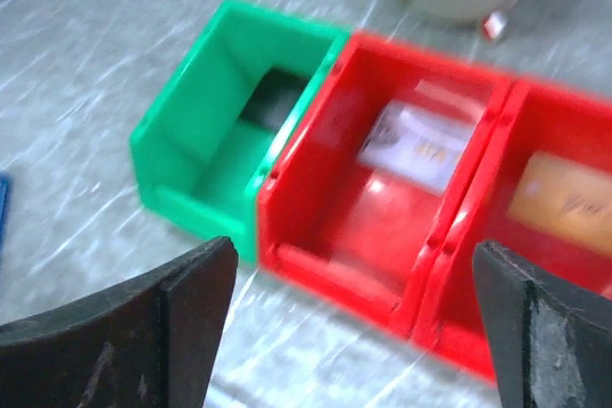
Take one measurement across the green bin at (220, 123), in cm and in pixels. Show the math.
True size ~ 18.2 cm
Opposite edges: (182, 227), (270, 10)
Apparent size = sqrt((270 - 182)**2 + (227 - 10)**2) = 234 px
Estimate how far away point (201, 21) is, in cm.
47.1
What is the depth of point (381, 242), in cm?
34.0
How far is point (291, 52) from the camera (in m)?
0.374
